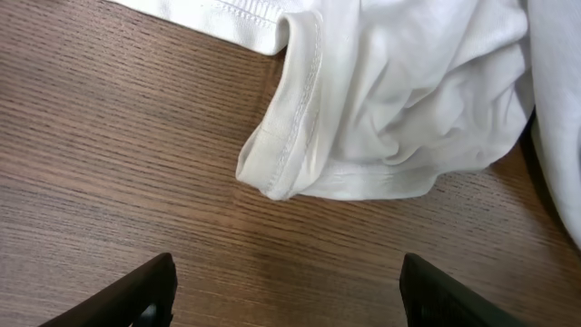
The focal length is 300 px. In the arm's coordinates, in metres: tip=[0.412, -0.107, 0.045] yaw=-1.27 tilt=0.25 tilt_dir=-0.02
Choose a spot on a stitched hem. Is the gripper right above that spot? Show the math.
Stitched hem: at (282, 150)
Where the gripper would land: (280, 205)
Offset right in the image ≈ 0.001 m
Offset up in the image ≈ 0.029 m
Image right, in the arm's axes = (cos(yaw), sin(yaw)) = (cos(-1.27), sin(-1.27)) = (0.296, -0.955)
Image up, in the arm's axes = (-sin(yaw), cos(yaw)) = (0.955, 0.296)
Move = offset right × image right + offset up × image up = 0.001 × (0.296, -0.955) + 0.029 × (0.955, 0.296) = (0.028, 0.008) m
Target = tip + move = (0.412, -0.107) + (0.028, 0.008) = (0.440, -0.099) m
Distance to move = √(0.028² + 0.008²) = 0.029 m
Lined up (within 0.02 m)? 0.029 ≥ 0.02, so no
